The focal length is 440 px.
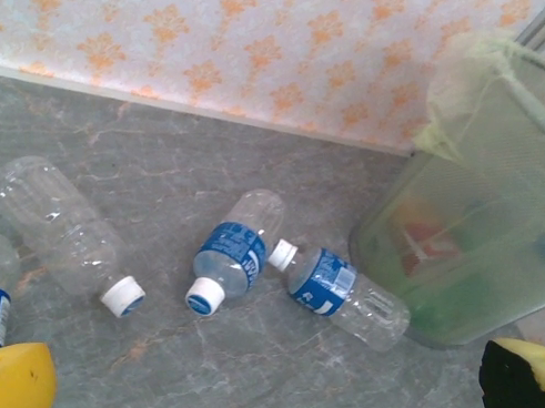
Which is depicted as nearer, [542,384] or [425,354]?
[542,384]

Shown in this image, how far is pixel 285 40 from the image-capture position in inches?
24.57

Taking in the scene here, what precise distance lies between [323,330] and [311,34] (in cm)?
41.1

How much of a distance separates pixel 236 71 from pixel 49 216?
37.6 cm

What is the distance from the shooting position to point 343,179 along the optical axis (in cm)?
69.4

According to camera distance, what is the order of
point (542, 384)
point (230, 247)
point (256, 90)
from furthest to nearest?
point (256, 90)
point (230, 247)
point (542, 384)

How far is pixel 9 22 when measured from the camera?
0.500 metres

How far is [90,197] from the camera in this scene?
451 millimetres

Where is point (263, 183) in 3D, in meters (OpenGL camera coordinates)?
(-0.012, 0.028, -0.595)

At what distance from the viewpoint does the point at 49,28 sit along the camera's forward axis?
51.8 centimetres

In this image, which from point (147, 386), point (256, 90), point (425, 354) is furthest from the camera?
point (256, 90)

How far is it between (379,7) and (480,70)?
26.5 cm

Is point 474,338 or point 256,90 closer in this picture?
point 474,338

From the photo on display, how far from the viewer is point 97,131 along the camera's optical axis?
517mm

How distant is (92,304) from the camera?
38.0 centimetres

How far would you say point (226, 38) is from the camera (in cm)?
59.5

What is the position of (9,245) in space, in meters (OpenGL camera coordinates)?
(-0.202, -0.032, -0.327)

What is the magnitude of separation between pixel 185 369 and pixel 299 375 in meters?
0.116

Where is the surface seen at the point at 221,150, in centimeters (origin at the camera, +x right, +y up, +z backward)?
(-7.1, 7.4, -60.1)

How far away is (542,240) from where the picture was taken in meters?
0.392

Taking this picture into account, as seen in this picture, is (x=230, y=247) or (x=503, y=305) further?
(x=503, y=305)

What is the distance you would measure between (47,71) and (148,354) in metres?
0.401

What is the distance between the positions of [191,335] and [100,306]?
8.6 cm
